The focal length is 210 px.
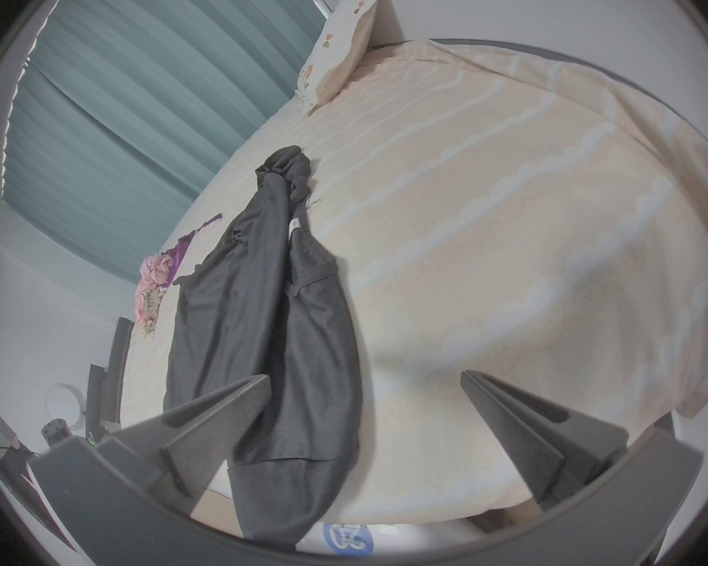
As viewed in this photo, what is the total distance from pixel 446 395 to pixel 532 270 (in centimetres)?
9.0

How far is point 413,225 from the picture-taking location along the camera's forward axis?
163 mm

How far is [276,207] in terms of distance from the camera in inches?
10.77

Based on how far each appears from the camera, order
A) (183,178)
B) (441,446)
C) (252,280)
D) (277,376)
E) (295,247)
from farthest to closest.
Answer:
(183,178)
(252,280)
(295,247)
(277,376)
(441,446)

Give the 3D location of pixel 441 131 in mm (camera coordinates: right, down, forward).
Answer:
(98, -170, 190)

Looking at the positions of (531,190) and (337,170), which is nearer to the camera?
(531,190)

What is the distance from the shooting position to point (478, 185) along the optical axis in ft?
0.469

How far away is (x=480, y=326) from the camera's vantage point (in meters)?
0.110

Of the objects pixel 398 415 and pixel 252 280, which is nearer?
pixel 398 415

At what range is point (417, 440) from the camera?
0.103m

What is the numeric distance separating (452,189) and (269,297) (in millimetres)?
192

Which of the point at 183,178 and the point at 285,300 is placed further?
the point at 183,178

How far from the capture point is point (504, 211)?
4.89 inches

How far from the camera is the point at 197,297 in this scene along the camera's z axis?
1.133 feet

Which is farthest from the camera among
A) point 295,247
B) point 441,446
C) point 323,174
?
point 323,174

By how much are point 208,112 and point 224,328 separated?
1.626 metres

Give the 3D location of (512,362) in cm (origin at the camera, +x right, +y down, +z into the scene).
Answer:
(8.6, 4.4, 9.3)

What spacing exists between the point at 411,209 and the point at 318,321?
0.121 meters

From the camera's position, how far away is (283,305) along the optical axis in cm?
19.2

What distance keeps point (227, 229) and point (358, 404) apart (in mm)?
402

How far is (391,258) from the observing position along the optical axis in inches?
6.39

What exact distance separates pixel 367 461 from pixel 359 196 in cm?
23.0

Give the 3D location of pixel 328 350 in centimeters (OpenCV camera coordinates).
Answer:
(-1.8, 4.7, 14.3)
